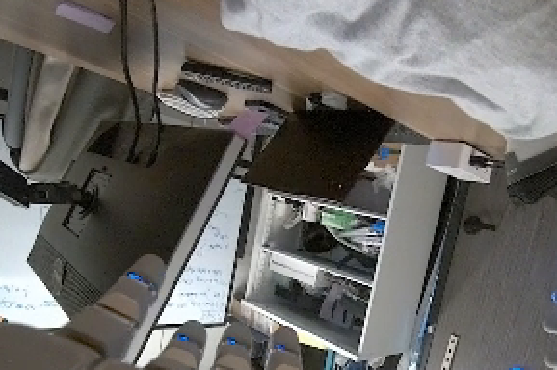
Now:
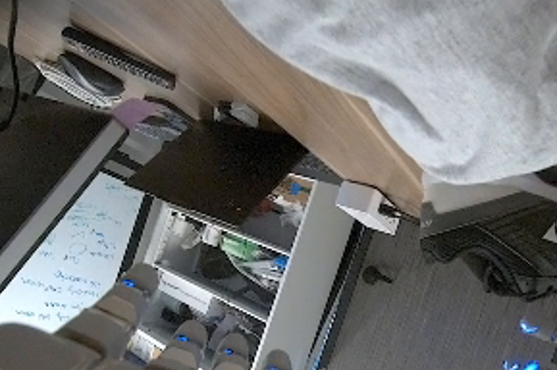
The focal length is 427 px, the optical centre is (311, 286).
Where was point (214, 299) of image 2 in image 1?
[320, 271]
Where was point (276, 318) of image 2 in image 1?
[380, 281]
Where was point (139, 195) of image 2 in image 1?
[244, 187]
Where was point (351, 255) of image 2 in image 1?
[449, 209]
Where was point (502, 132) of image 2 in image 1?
[549, 99]
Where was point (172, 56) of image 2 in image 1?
[268, 66]
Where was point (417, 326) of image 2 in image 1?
[528, 270]
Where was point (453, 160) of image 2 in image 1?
[519, 122]
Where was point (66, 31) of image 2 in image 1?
[184, 66]
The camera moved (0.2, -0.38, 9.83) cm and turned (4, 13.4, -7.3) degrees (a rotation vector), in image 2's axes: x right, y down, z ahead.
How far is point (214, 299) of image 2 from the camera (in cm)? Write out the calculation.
Same point in image 1: (320, 271)
Lens distortion: small
Corrected for the turn = (320, 271) rotated by (-4, -13.4, 7.3) degrees = (219, 296)
Disparity in x = 219 - 214 = 5 px, too small to triangulate
Depth by eye: about 229.0 cm
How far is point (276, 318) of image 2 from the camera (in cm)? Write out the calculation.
Same point in image 1: (380, 281)
Lens distortion: small
Corrected for the turn = (380, 281) rotated by (-4, -13.4, 7.3) degrees = (278, 313)
Disparity in y = 313 - 318 = -5 px, too small to triangulate
Depth by eye: about 191.0 cm
